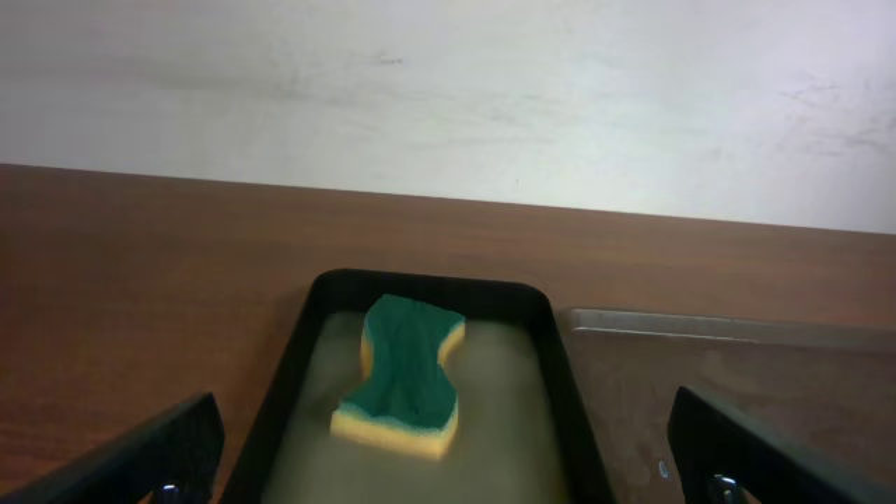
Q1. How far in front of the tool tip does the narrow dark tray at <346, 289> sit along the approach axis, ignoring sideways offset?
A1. 249 mm forward.

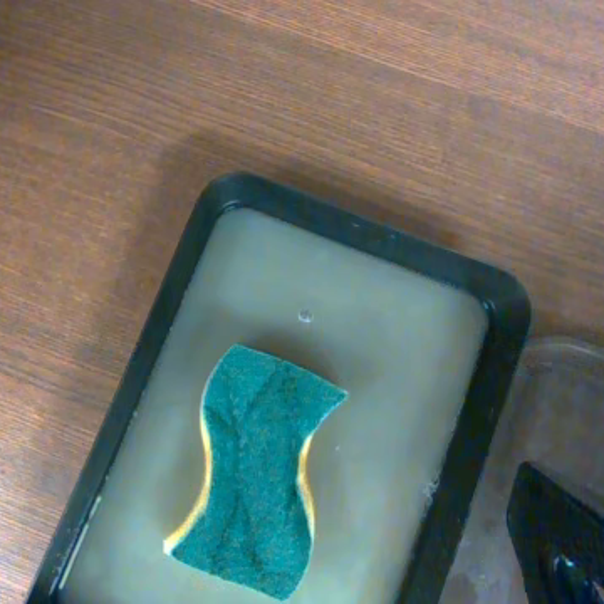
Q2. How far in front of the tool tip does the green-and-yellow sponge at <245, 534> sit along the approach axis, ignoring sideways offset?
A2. 125 mm forward.

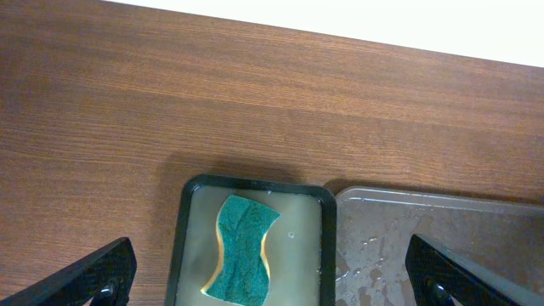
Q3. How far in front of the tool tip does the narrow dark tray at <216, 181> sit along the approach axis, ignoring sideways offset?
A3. 231 mm forward.

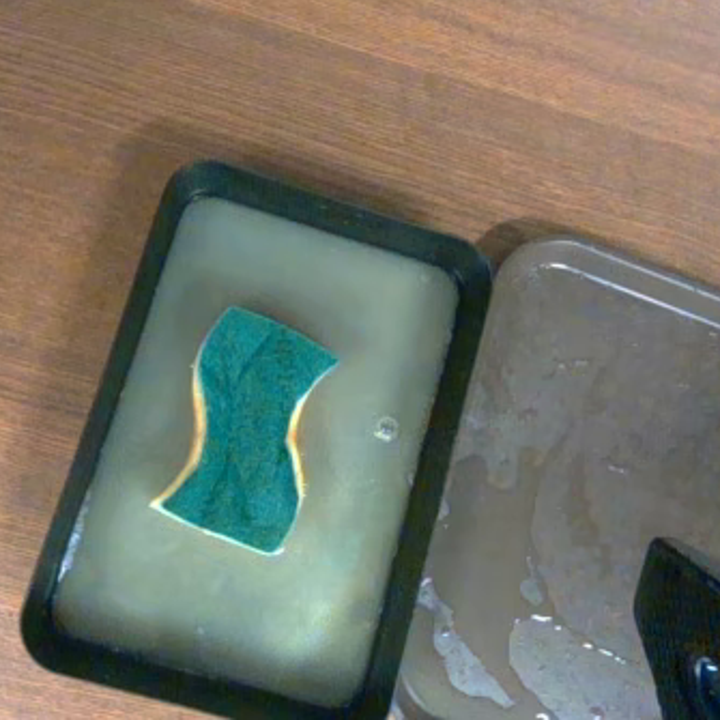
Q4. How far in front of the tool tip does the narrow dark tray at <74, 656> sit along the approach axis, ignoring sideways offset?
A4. 173 mm forward.

